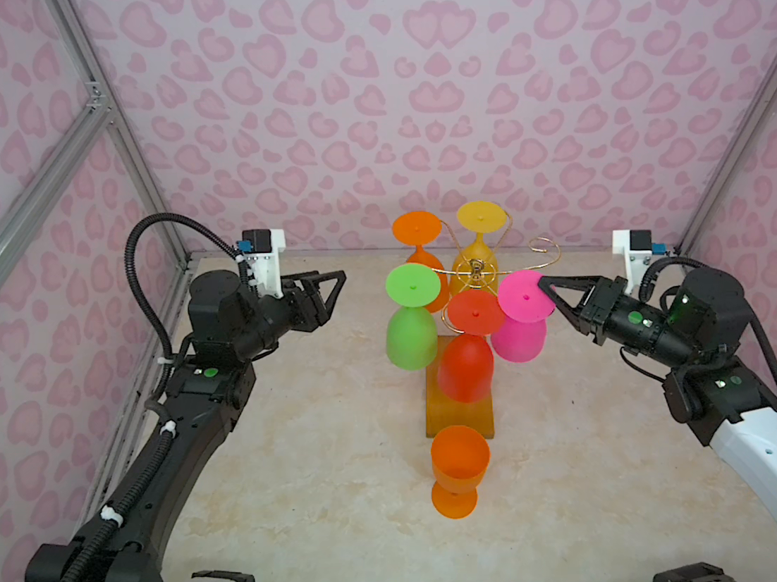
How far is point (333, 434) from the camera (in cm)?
94.5
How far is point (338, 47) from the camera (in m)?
0.915
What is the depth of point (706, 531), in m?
0.837
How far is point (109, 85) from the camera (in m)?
0.938
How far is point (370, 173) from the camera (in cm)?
110.2
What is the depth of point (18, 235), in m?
0.716
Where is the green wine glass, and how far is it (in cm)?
(410, 327), 77.1 cm
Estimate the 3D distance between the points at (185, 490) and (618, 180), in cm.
100.8
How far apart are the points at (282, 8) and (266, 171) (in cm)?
32.8
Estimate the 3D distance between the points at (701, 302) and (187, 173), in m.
0.975
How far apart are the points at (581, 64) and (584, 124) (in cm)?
12.0
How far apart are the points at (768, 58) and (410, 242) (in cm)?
71.9
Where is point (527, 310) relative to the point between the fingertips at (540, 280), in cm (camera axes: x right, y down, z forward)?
-2.2, 3.8, -1.7
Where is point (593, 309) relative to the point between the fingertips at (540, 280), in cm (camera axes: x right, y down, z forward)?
4.1, 3.6, -8.0
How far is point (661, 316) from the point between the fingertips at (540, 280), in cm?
15.0
